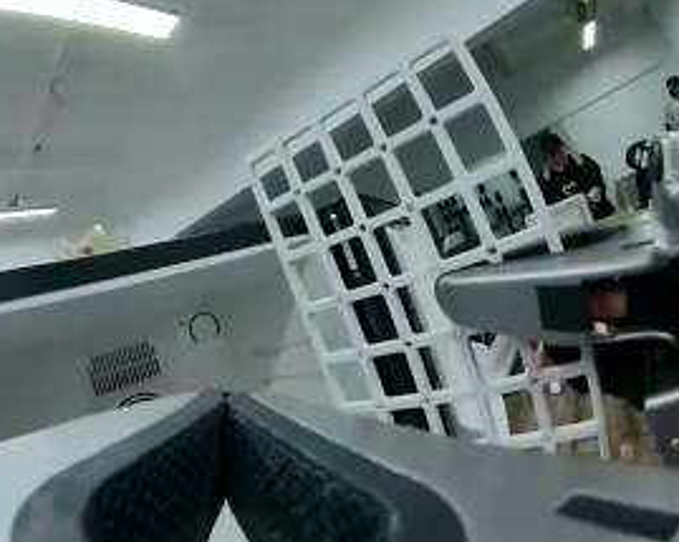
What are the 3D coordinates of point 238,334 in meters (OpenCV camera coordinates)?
(-0.138, 0.092, 0.528)

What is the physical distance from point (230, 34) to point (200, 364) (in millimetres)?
3525

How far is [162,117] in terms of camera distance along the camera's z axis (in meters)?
3.794

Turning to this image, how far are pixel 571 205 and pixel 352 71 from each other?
68.68 inches

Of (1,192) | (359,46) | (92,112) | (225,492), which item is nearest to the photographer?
(225,492)

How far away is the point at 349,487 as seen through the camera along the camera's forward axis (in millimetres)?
73

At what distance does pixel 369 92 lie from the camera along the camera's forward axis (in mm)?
204

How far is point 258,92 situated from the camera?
3069 mm

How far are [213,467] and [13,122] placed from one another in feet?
14.622

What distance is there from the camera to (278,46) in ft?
9.301

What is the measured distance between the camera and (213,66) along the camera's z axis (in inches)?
127.56

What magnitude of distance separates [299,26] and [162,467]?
330.1 centimetres

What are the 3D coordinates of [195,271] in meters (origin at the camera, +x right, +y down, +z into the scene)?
(-0.115, 0.002, 0.294)

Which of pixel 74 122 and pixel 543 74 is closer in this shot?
pixel 74 122

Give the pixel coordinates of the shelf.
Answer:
(407, 238)

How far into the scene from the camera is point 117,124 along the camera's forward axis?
370.3cm

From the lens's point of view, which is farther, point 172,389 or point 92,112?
point 92,112

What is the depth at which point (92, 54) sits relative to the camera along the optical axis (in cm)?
249.1
